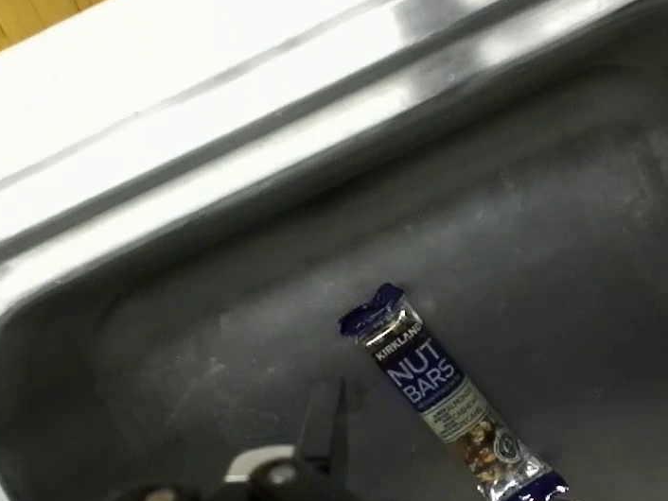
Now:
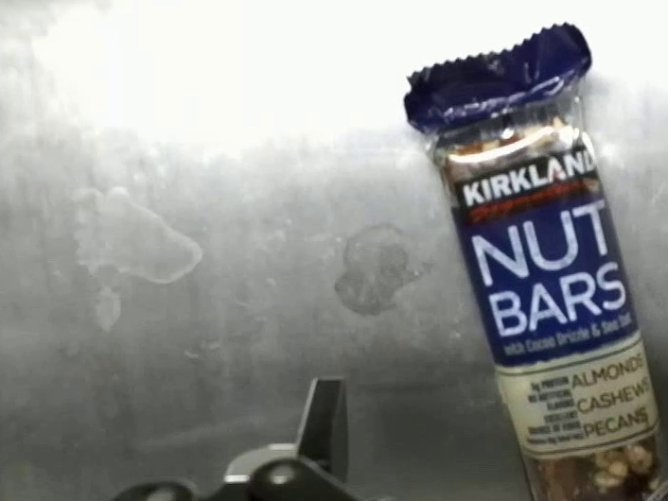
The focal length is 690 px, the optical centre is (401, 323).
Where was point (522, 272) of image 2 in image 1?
[411, 376]
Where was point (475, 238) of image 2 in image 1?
[388, 371]
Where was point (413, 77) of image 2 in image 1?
[339, 321]
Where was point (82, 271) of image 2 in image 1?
[229, 446]
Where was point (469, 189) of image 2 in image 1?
[378, 354]
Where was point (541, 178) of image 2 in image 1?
[403, 340]
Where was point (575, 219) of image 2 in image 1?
[421, 350]
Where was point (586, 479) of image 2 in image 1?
[471, 442]
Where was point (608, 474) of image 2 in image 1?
[478, 436]
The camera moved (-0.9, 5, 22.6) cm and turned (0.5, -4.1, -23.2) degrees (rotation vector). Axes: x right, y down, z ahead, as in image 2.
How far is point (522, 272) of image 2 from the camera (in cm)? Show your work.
In image 1: (411, 376)
Lens distortion: small
Corrected for the turn = (411, 376) rotated by (-0.5, 4.1, 23.2) degrees = (436, 392)
Parallax in y = 392 - 272 = 120 px
Pixels from centre = 392 - 323 = 69 px
Depth = (focal length * move down - pixels from centre * move ahead) / parallax = (690 * 5 - 69 * 22.6) / 120 = (3450 - 1559.4) / 120 = 1890.6 / 120 = 15.8 cm
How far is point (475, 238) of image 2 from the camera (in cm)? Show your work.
In image 1: (388, 371)
Lens distortion: small
Corrected for the turn = (388, 371) rotated by (-0.5, 4.1, 23.2) degrees = (417, 378)
Parallax in y = 378 - 238 = 140 px
Pixels from centre = 378 - 323 = 55 px
Depth = (focal length * move down - pixels from centre * move ahead) / parallax = (690 * 5 - 55 * 22.6) / 140 = (3450 - 1243) / 140 = 2207 / 140 = 15.8 cm
